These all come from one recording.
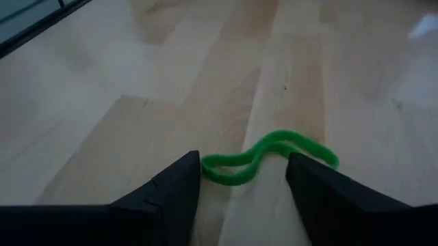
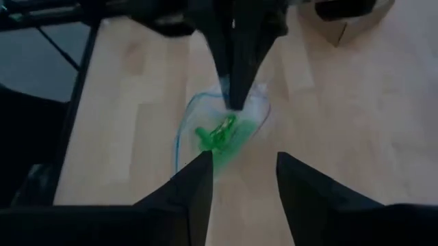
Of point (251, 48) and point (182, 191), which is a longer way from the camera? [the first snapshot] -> point (251, 48)
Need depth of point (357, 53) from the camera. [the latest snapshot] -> 37.4 centimeters
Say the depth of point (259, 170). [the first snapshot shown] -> 10.2 centimeters
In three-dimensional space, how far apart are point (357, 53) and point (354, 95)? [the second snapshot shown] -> 8.5 centimeters
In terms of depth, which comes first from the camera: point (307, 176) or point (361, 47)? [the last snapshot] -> point (307, 176)
